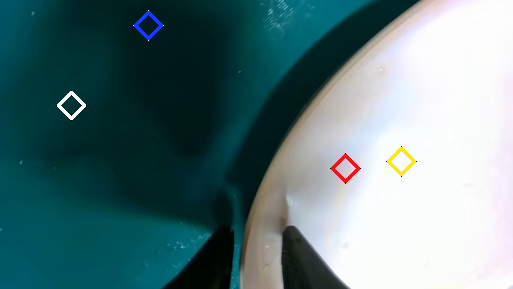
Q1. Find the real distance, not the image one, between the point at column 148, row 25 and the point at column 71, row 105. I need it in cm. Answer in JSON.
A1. {"estimate_cm": 3.2}

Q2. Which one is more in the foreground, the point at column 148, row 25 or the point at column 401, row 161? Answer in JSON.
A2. {"estimate": "point at column 148, row 25"}

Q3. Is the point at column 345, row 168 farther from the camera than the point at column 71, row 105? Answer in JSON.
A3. {"estimate": true}

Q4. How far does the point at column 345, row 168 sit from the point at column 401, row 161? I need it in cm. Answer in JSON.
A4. {"estimate_cm": 2.3}

